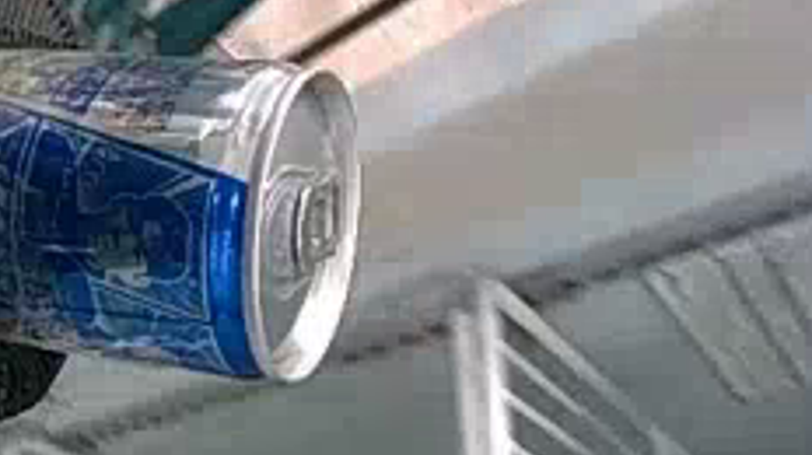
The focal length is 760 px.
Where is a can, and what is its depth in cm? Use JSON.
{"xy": [85, 201], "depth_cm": 11.6}
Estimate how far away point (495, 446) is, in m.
0.218
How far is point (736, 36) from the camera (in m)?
0.199
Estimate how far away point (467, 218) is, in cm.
25.6
